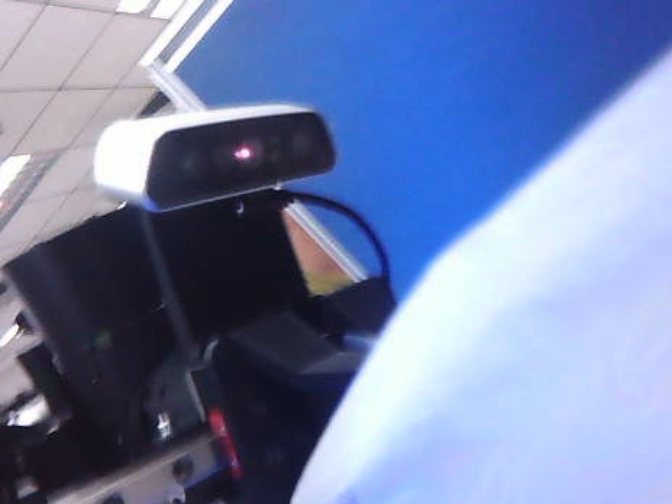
The distance from the surface at 380,109 to the surface at 38,320 is 285 mm.
Measured point to point, the surface at 132,335 and the surface at 338,255 are 259 mm apart.
The surface at 422,77 has a depth from the camera of 461 mm.
The segment joining the surface at 241,204 and the surface at 422,77 has a length of 276 mm.
